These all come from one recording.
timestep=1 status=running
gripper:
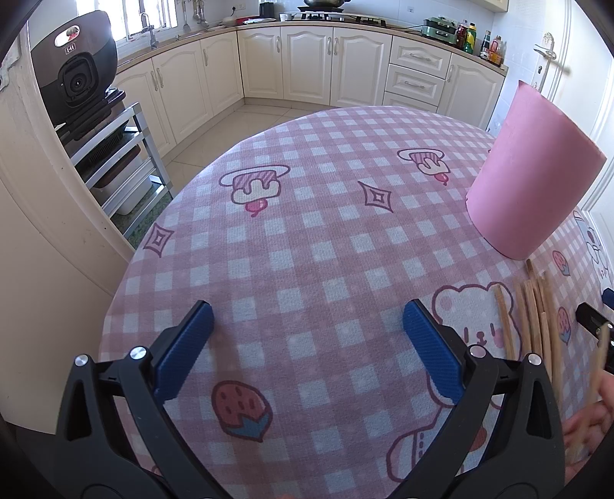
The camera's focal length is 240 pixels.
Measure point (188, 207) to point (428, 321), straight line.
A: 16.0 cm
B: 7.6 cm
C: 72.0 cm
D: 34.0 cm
A

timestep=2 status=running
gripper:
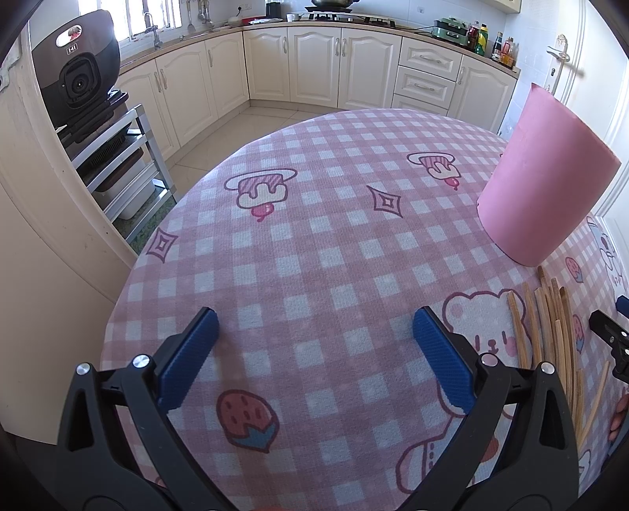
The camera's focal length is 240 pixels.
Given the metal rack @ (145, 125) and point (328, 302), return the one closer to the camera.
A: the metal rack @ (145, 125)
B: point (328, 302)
B

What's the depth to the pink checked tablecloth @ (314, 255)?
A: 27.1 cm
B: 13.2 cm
B

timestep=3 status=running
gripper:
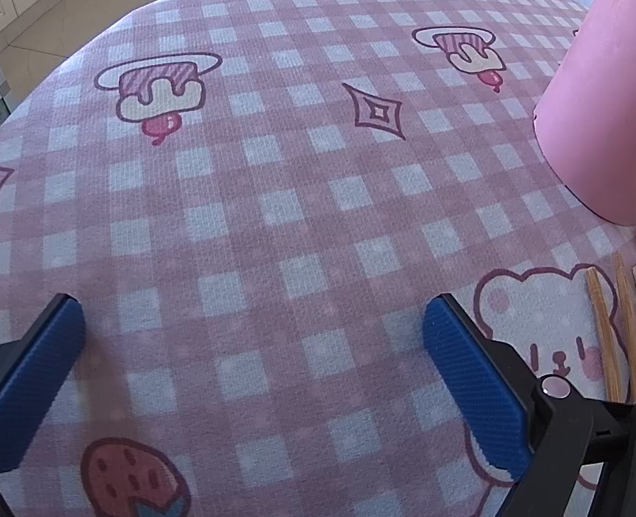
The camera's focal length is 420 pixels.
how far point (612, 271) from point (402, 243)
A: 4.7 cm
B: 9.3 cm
B

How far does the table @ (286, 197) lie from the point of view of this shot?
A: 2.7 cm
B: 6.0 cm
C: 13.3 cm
C

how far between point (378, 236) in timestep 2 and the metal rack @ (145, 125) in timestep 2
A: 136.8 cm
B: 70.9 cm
B

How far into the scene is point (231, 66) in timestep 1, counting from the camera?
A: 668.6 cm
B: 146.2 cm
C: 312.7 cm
B

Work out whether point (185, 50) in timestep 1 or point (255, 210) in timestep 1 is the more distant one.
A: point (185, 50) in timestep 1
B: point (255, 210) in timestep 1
A

